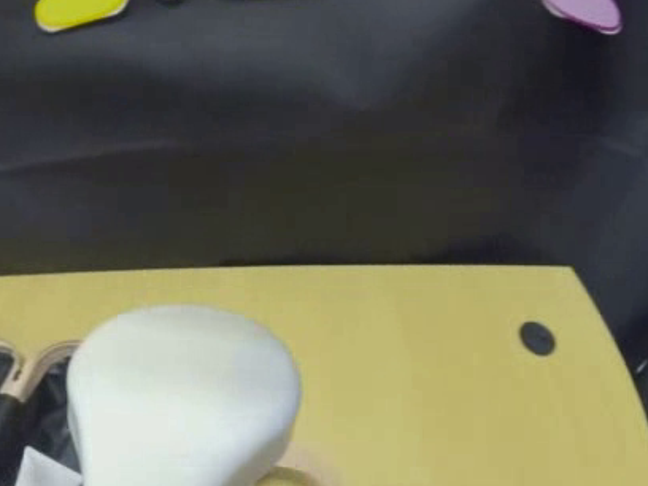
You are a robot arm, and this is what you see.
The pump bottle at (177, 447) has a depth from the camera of 0.07 m.
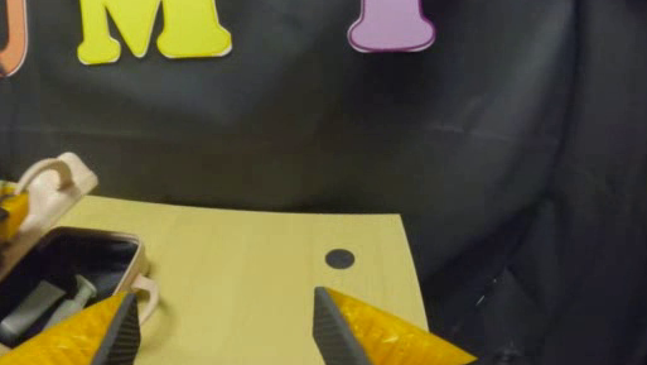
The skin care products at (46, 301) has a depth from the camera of 0.51 m.
